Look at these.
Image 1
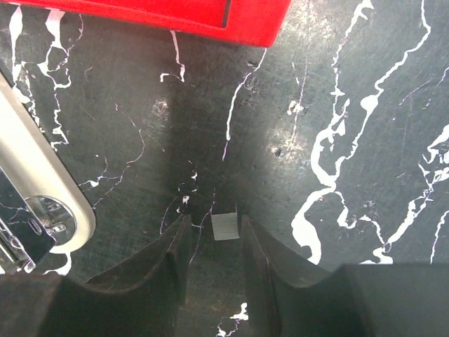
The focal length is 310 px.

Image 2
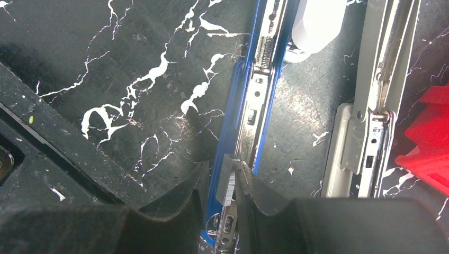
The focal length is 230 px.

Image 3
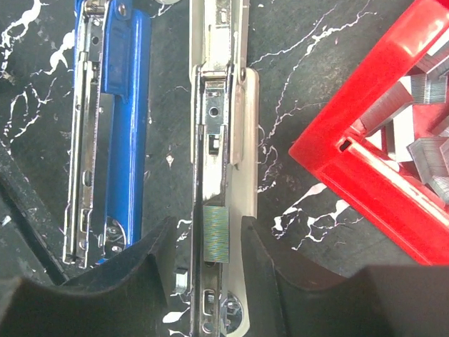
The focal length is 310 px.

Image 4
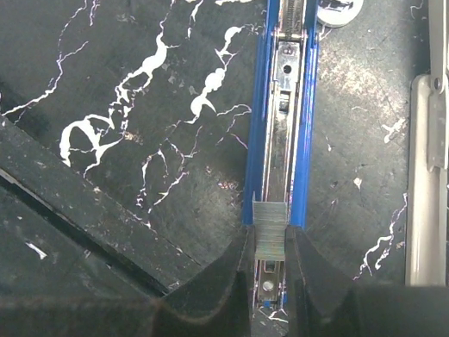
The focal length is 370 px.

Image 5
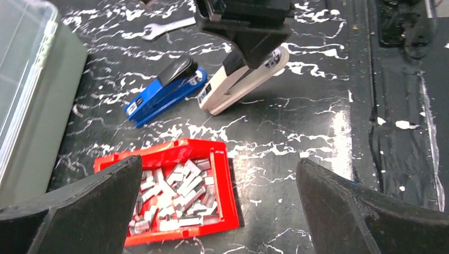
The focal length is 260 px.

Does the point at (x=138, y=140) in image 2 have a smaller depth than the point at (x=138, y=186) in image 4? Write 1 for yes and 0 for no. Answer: 1
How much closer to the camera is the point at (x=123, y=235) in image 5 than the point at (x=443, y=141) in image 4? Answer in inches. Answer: 2 inches
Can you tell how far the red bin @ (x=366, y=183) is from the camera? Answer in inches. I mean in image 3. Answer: 5 inches
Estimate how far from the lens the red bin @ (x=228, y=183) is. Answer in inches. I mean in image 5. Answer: 14 inches
